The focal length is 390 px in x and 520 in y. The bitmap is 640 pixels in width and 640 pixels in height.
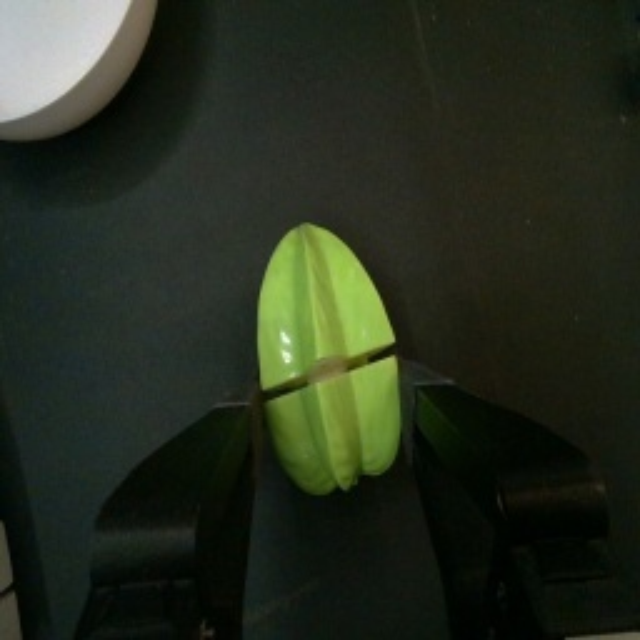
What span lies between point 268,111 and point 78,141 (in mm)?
78

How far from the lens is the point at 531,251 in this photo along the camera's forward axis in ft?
0.518

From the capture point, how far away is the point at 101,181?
0.157 metres

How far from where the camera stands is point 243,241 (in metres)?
0.157

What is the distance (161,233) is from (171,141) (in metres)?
0.028

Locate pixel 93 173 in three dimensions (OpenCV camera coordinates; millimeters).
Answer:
(-92, -45, 157)

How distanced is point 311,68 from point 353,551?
0.146 m

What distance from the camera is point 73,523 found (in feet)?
0.505

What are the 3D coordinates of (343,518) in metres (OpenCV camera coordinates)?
(0.009, 0.058, 0.154)

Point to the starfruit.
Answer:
(326, 358)

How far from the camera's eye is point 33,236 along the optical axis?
15.6cm

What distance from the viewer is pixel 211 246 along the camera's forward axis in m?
0.157

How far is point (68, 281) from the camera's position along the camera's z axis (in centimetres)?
15.7

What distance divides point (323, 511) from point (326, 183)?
0.320 ft

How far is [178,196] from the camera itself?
157 mm
